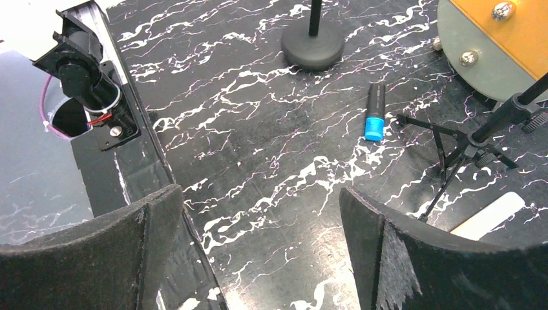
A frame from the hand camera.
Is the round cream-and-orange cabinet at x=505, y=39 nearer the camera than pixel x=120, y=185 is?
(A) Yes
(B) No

A

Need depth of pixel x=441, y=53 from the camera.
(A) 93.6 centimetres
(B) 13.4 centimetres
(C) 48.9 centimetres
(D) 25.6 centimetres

C

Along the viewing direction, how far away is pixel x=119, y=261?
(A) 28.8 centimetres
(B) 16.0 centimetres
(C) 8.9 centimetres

C

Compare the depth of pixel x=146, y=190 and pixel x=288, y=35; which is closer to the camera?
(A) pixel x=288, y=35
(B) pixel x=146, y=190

B

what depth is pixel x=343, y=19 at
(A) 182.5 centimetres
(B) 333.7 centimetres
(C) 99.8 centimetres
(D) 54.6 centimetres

D

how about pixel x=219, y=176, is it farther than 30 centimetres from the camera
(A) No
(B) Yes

B

